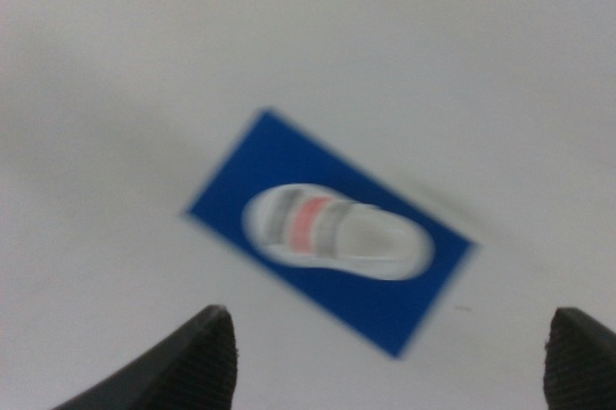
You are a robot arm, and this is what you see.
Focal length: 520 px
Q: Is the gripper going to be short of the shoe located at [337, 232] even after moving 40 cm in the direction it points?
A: No
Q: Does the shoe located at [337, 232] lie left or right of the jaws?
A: Left
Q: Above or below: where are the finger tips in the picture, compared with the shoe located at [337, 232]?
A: Below
